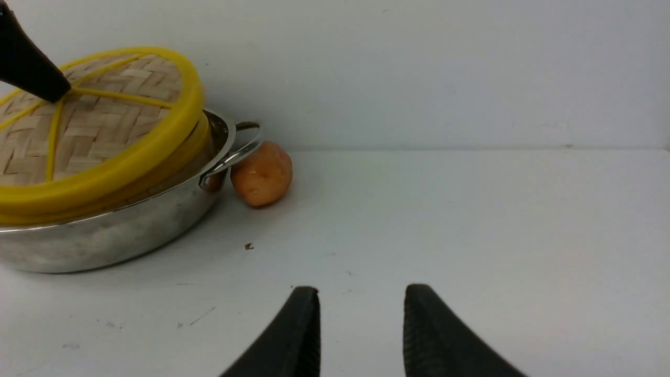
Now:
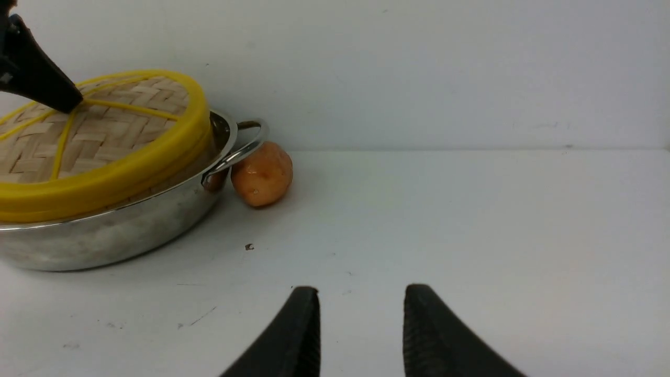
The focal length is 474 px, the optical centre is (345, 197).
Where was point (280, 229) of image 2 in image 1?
[279, 229]
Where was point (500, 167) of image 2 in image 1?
[500, 166]
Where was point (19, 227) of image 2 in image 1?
[16, 229]
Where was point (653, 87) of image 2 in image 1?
[653, 84]
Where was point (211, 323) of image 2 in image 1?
[210, 324]
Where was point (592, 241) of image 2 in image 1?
[593, 240]
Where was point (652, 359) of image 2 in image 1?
[654, 359]
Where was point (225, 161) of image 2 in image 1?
[223, 162]
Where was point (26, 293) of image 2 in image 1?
[25, 295]
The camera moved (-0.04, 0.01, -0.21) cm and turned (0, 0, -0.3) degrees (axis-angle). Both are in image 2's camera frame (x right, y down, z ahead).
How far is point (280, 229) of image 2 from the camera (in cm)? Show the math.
Same point in image 1: (279, 229)
Lens distortion: small
Without the rotation = (279, 229) rotated by (0, 0, 0.3) degrees = (279, 229)
Parallax in x = 279 − 280 = -1 px, too small to triangulate
Depth ≈ 43.1 cm
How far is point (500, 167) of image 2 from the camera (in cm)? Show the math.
Same point in image 1: (500, 166)
Lens distortion: small
Without the rotation = (500, 166) rotated by (0, 0, 0.3) degrees = (500, 167)
Parallax in x = 500 − 500 = 0 px, too small to triangulate
Depth ≈ 49.1 cm
